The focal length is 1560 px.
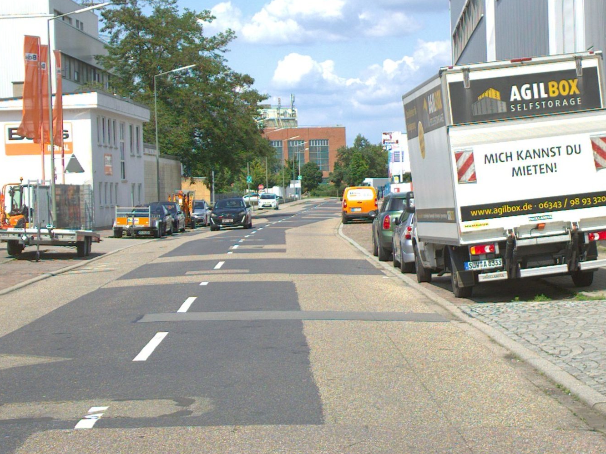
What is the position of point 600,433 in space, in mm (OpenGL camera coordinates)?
(1965, -1355, -10303)

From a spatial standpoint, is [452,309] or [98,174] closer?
[452,309]

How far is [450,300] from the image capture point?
22.7 meters

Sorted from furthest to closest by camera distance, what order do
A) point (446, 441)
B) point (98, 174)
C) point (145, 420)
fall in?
point (98, 174) → point (145, 420) → point (446, 441)

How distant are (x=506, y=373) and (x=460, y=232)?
29.4ft

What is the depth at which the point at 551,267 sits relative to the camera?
70.7 feet

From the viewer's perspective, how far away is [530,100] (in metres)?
21.3

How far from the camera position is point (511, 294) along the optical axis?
23340mm

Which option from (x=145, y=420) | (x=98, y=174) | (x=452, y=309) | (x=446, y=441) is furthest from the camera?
(x=98, y=174)

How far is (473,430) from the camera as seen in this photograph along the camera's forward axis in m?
10.2

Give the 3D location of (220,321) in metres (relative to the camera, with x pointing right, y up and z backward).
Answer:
(-0.98, -1.13, -18.72)

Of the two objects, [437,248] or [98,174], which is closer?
[437,248]

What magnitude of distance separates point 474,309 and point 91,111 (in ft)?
169

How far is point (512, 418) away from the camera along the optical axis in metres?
10.8

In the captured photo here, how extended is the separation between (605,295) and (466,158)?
2.72 m

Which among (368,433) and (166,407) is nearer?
(368,433)

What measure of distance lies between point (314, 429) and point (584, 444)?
178 centimetres

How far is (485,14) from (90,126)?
18.6 metres

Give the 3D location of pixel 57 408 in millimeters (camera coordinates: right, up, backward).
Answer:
(-1814, -1330, -11514)

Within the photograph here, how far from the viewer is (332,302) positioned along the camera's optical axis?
2211cm

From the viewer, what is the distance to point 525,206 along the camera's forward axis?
21214mm

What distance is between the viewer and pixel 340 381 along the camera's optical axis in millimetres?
12531

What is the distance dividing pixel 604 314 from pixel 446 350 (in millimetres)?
3486
